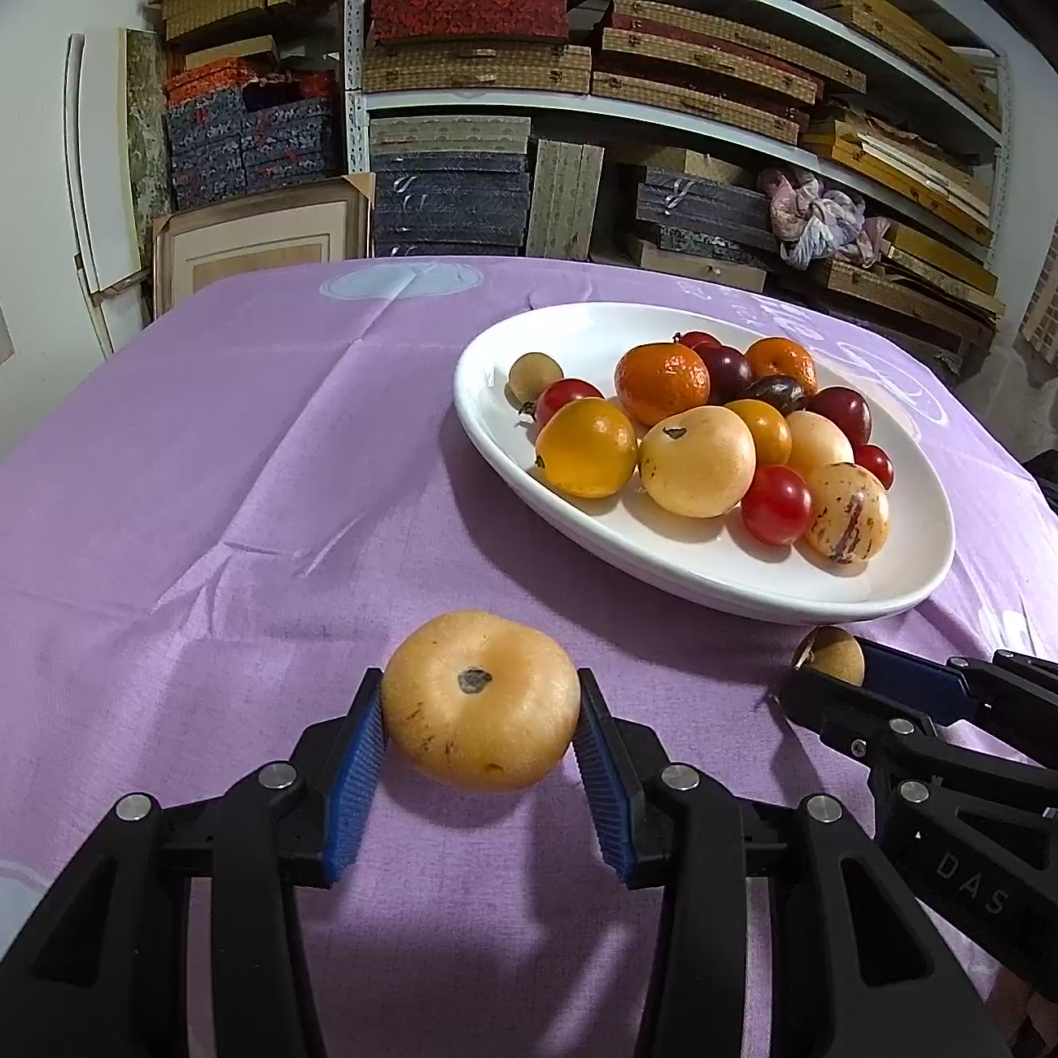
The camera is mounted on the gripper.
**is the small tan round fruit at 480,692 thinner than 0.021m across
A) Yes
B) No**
B)

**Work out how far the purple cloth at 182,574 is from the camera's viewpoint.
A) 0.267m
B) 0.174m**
B)

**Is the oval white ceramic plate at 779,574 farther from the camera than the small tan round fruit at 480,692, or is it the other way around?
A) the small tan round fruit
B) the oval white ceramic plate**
B)

